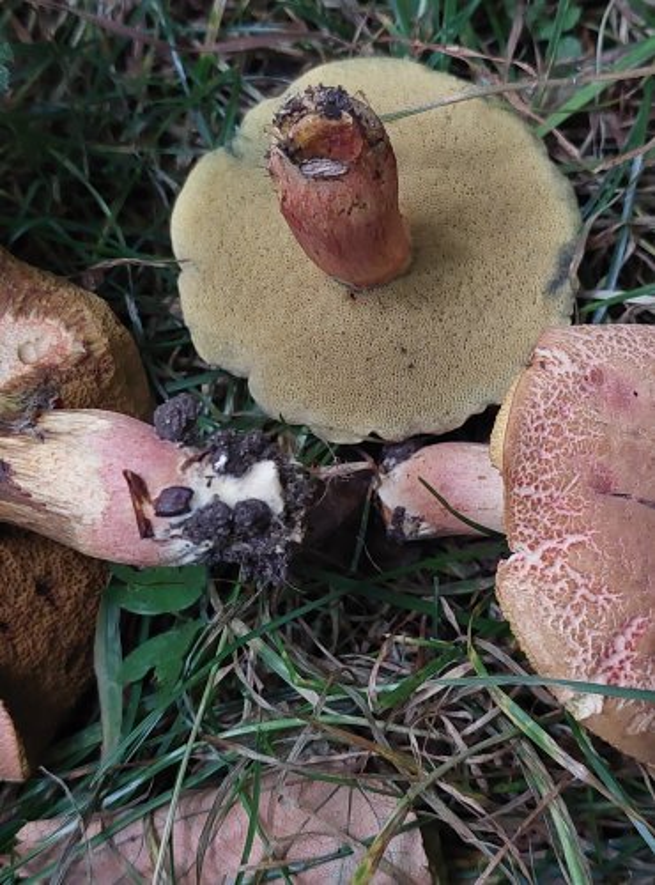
**Quick check: width of the mushroom @ x=363, y=239, in mm? Roughly is fine.**
Around 70 millimetres.

